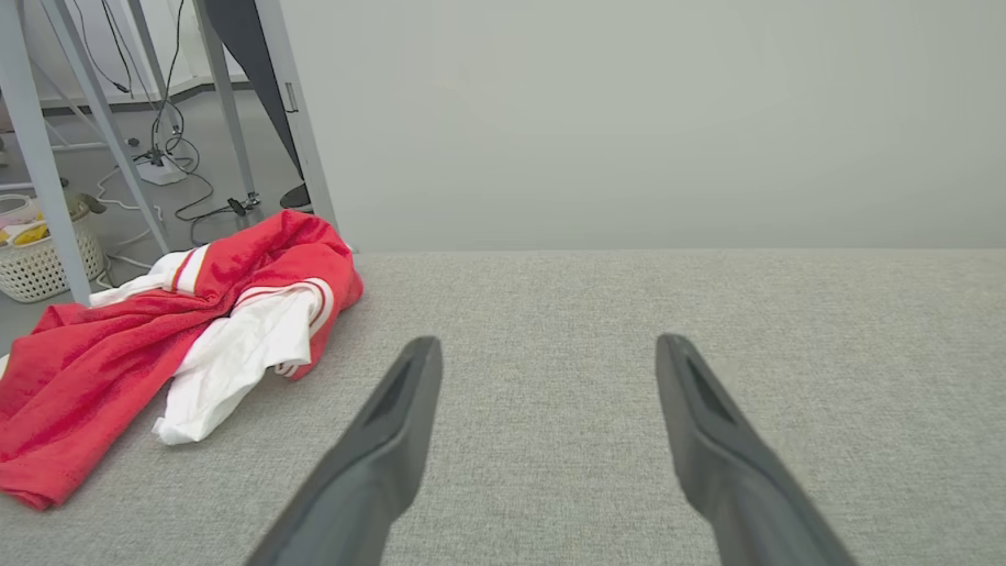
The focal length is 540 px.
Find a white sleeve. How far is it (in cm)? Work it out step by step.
Pixel: (260, 339)
Edge pixels: (166, 408), (321, 294)
Apparent size = √((321 - 166)² + (408 - 294)²) = 192 px
Actual size ≈ 10.4 cm
Depth = focal length × actual size / apparent size = 540 × 10.4 / 192 = 29.2 cm
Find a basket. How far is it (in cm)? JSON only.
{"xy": [22, 267], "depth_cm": 98.8}
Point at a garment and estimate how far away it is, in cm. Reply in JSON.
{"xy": [100, 355], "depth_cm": 28.0}
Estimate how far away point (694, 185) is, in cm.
60.7
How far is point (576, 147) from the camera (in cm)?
59.9
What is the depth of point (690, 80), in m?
0.548
